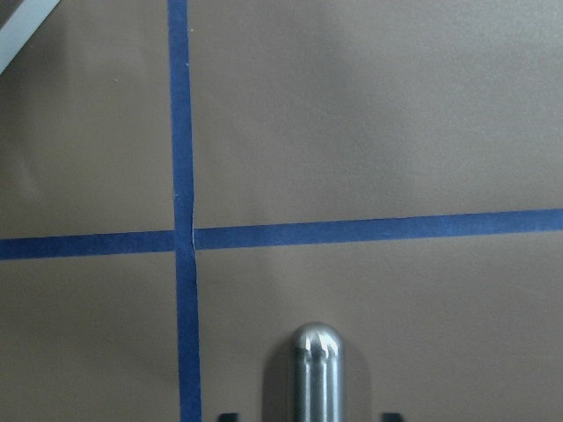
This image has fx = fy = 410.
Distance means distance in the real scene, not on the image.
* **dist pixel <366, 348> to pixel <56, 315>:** 5.6 inches
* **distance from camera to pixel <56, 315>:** 7.4 inches
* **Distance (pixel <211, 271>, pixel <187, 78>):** 3.6 inches
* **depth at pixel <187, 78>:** 7.7 inches
